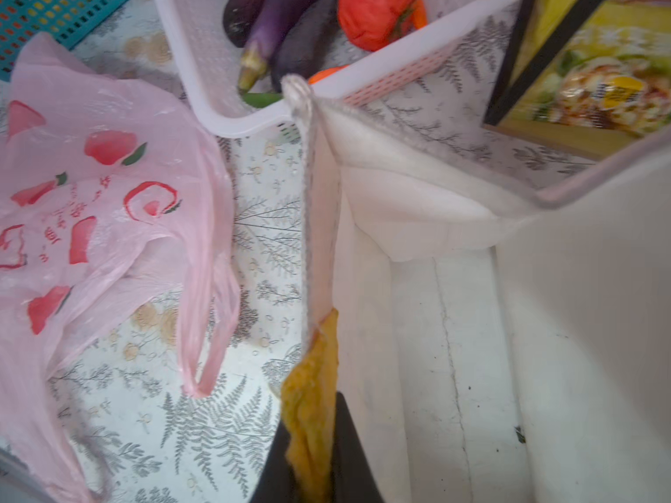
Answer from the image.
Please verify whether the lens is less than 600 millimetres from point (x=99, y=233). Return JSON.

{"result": true}

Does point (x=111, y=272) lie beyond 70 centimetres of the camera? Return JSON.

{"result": false}

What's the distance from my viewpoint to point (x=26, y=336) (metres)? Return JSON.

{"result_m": 0.314}

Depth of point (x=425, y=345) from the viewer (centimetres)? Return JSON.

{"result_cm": 27.0}

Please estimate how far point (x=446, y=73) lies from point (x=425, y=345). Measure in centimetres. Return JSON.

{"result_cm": 25.2}

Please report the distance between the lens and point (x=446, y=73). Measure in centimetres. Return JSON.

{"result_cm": 30.4}

